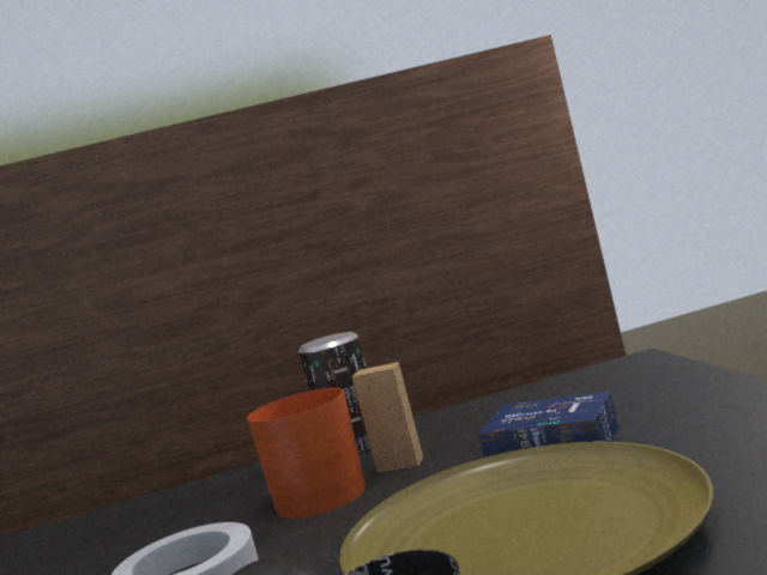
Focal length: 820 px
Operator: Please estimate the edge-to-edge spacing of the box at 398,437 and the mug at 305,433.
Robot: approximately 0.6 inches
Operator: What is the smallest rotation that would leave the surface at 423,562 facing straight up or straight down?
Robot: approximately 90 degrees
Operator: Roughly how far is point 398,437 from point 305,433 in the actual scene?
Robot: approximately 4.2 inches
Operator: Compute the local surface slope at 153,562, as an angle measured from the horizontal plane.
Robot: approximately 90 degrees
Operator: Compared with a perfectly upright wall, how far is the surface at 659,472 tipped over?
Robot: approximately 68 degrees
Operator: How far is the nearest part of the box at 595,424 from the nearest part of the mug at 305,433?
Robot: approximately 4.5 inches
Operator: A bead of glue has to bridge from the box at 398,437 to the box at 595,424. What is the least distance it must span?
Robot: approximately 3.1 inches
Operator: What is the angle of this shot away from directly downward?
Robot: approximately 85 degrees
